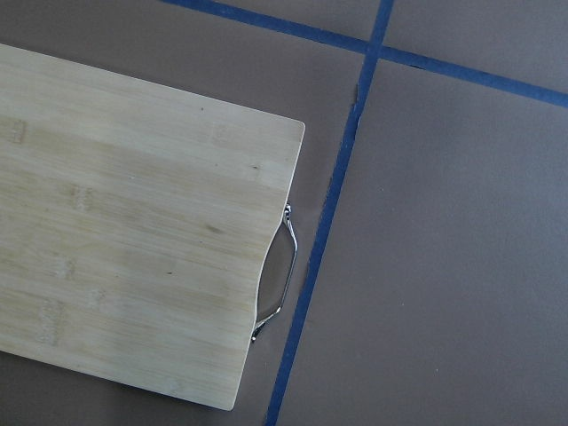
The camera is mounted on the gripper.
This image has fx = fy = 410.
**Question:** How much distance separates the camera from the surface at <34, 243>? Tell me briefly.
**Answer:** Its depth is about 33.0 centimetres.

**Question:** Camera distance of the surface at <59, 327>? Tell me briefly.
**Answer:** Depth: 33.5 centimetres.

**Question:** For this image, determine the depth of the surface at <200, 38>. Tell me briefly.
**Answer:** I'd estimate 32.9 centimetres.

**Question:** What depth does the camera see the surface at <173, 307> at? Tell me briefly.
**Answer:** About 33.2 centimetres.

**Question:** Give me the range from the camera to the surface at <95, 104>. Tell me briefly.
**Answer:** 32.5 centimetres, roughly.

